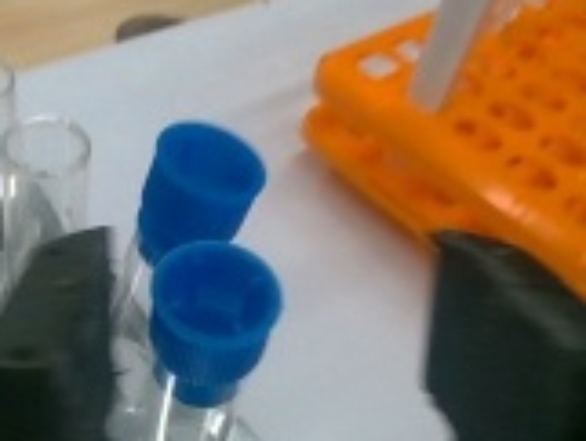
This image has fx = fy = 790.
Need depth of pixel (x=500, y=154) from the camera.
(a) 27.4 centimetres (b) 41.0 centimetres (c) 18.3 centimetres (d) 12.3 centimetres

a

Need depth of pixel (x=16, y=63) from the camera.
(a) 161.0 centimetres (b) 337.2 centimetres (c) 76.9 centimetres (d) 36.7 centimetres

d

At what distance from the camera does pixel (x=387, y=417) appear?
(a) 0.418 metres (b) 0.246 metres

b

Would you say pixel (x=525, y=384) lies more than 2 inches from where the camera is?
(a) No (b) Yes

b

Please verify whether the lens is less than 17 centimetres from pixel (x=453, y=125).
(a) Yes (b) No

b

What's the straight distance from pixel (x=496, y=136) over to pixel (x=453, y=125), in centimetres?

1.5 centimetres

